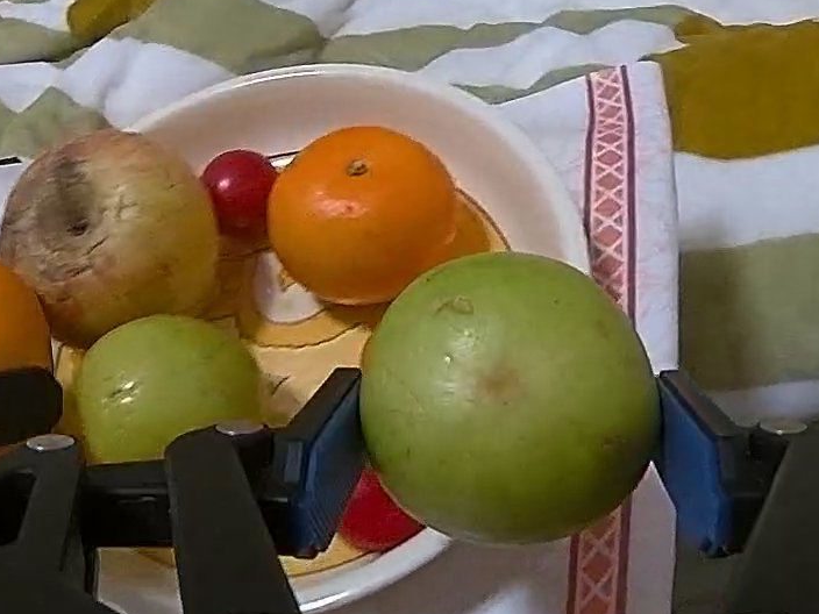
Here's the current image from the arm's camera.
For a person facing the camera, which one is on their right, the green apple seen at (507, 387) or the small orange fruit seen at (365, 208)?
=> the small orange fruit
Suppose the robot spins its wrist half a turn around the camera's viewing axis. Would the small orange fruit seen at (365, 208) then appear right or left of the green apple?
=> right
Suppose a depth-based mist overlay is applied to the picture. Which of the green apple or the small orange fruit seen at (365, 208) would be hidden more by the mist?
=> the small orange fruit
